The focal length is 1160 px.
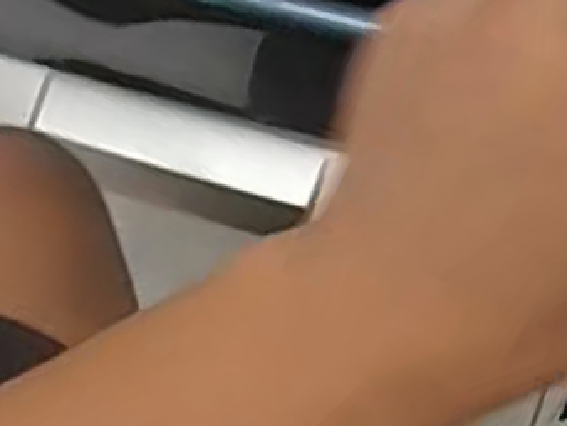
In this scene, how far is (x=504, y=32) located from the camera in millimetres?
224

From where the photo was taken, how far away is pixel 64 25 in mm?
1141

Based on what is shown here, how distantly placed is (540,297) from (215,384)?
0.070m

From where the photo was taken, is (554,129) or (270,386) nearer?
(554,129)

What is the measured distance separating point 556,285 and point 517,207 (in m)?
0.018

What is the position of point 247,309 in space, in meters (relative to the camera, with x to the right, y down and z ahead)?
(-0.007, 0.020, 0.252)

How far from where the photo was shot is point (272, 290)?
9.87 inches

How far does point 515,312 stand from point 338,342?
0.037 m

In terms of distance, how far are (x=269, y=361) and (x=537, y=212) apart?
2.53 inches

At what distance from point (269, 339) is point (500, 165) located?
0.062 meters

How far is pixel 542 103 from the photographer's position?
0.219m

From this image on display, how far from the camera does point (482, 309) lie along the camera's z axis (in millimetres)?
231

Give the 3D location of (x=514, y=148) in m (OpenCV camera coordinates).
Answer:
(0.045, -0.012, 0.221)

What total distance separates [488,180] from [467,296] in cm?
2.4

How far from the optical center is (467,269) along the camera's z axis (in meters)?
0.229

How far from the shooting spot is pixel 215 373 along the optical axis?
0.248 meters

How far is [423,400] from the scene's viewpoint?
0.241 m

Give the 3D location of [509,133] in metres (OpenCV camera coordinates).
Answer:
(0.044, -0.015, 0.221)

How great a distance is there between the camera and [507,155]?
0.222m
